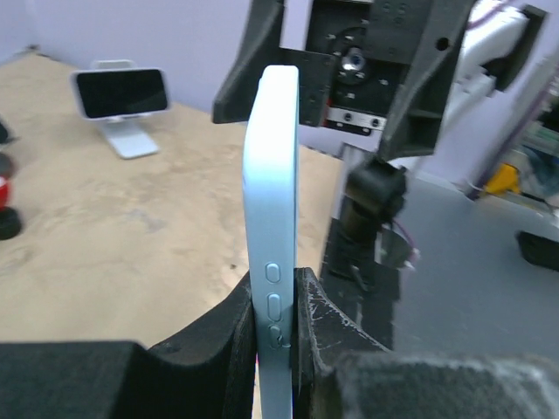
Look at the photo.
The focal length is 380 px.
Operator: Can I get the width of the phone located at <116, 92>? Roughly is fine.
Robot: about 71 millimetres
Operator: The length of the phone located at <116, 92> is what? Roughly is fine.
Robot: about 140 millimetres
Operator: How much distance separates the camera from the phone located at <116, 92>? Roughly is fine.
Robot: about 600 millimetres
